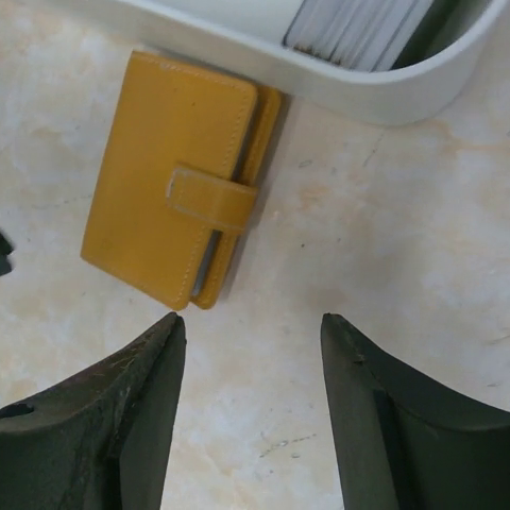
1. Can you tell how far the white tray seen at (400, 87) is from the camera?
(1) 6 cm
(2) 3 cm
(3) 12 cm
3
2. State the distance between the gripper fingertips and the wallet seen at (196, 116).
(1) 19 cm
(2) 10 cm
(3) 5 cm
2
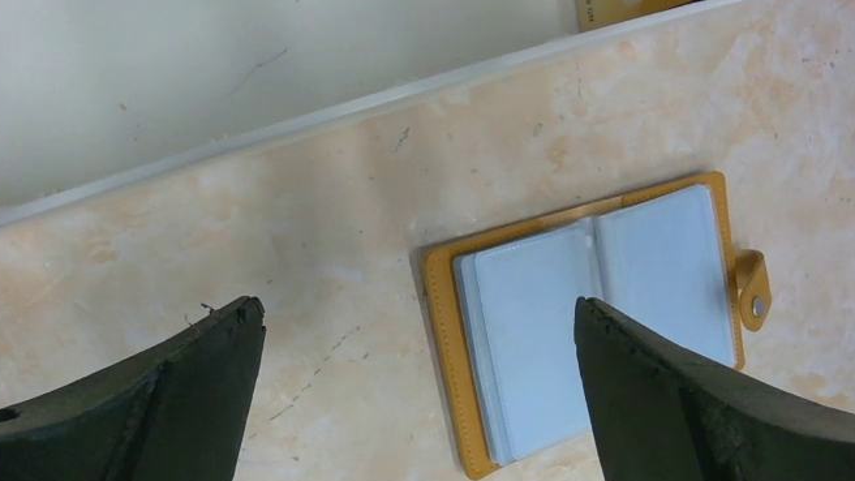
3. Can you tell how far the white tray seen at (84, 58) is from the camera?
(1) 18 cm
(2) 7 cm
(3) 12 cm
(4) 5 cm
1
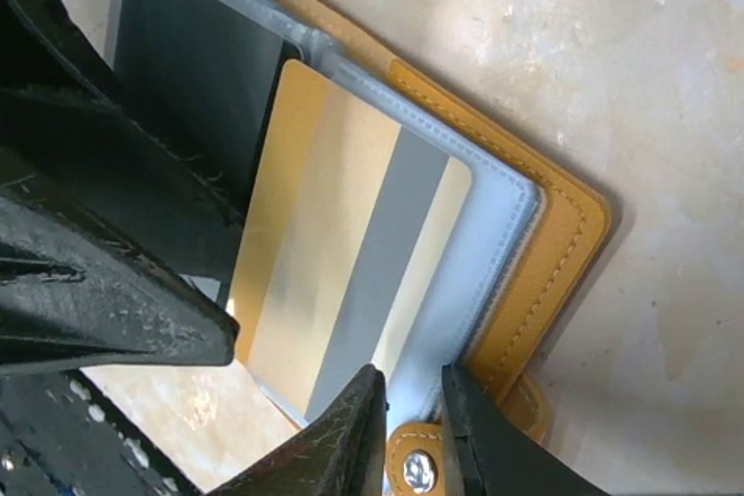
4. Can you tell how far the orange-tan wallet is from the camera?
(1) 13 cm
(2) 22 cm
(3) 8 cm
1
